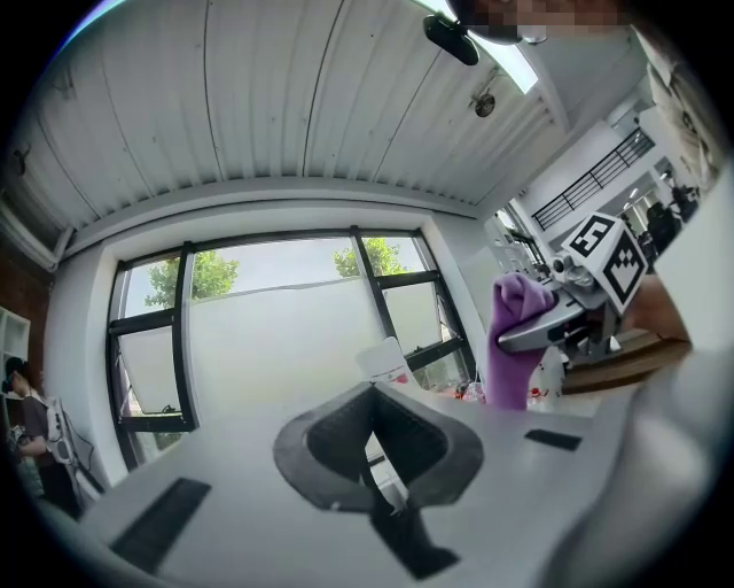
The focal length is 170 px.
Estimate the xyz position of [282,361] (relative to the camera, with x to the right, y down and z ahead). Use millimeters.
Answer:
(-652, 519, 1200)

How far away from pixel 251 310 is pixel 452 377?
86.19 inches

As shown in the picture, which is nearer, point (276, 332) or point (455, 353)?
point (276, 332)

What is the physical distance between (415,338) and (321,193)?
1.676 m

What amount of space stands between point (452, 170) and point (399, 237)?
1.059 m

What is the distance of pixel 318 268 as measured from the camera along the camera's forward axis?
1.598 metres

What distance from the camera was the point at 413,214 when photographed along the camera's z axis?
6.123 ft

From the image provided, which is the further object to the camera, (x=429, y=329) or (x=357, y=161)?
(x=429, y=329)

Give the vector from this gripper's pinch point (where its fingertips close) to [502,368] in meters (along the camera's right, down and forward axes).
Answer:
(0.145, 0.031, 0.046)

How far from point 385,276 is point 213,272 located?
164.0cm

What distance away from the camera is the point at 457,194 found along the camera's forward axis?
210.4 cm

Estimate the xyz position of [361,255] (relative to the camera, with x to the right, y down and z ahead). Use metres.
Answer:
(-0.056, -0.376, 1.668)

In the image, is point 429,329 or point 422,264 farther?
point 422,264

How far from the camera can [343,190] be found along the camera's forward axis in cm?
145.1

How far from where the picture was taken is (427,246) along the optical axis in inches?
81.19

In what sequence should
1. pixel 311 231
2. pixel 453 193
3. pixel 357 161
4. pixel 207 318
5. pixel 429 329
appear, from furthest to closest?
1. pixel 453 193
2. pixel 429 329
3. pixel 311 231
4. pixel 357 161
5. pixel 207 318

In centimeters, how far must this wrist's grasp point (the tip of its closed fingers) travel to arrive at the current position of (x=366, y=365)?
88.2

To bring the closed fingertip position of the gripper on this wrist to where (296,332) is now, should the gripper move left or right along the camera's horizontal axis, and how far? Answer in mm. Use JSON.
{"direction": "left", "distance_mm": 580}

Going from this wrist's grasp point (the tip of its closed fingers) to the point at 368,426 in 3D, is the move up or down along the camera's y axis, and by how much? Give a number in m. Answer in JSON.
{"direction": "down", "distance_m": 0.031}

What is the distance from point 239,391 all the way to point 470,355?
2.196 metres

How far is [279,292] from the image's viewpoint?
1379 mm

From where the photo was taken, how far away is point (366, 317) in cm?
155.4

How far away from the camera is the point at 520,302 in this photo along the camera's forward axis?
0.146m

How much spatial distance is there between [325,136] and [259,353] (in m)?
1.782

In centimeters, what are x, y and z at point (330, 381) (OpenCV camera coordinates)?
(-29.0, 69.7, 126.1)

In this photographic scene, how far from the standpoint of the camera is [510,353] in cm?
15.3

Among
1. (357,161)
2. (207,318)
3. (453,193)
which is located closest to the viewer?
(207,318)
